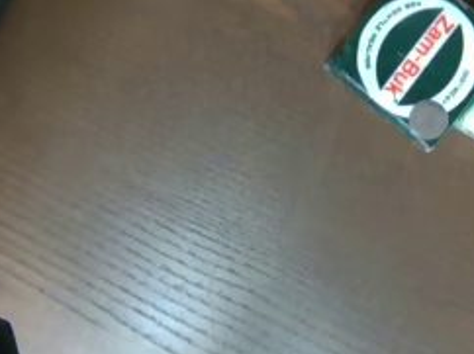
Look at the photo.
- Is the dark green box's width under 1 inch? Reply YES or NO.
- NO
